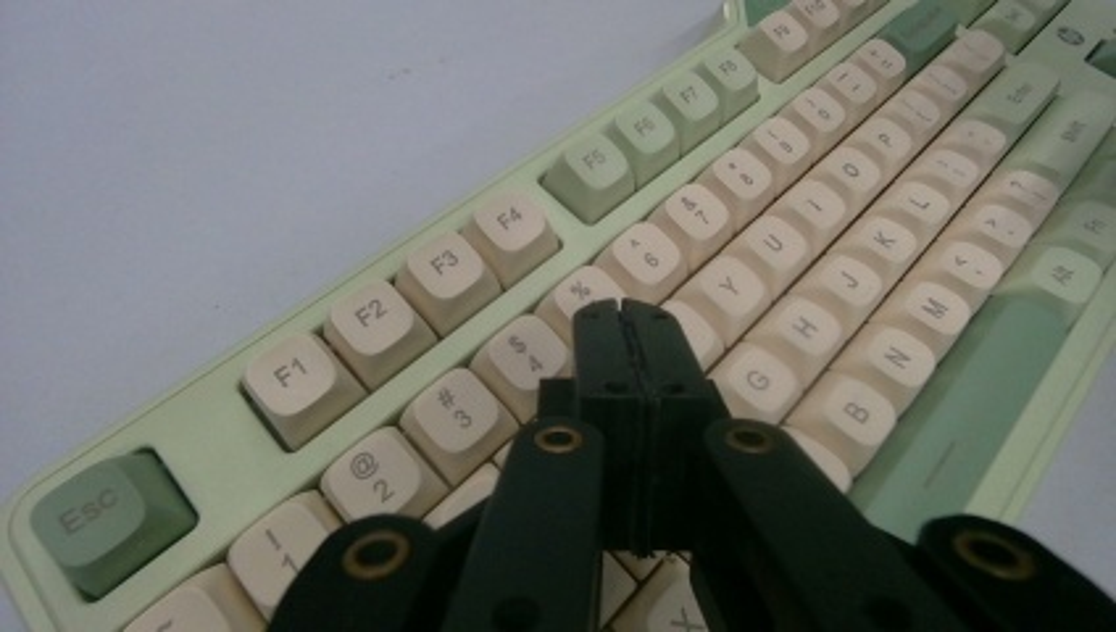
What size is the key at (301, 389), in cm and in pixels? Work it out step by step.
Physical size ~ 1.8 cm
Edge pixels: (271, 349), (327, 422)
Apparent size = sqrt((327 - 271)**2 + (422 - 349)**2) = 92 px
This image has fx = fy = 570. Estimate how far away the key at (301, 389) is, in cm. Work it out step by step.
Distance = focal length * physical size / apparent size = 570 * 1.8 / 92 = 11.2 cm
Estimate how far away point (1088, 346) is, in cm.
14.1
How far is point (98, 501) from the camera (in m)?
0.097
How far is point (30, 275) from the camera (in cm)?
16.5
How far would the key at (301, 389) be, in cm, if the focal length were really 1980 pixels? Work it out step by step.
Distance = focal length * physical size / apparent size = 1980 * 1.8 / 92 = 38.7 cm
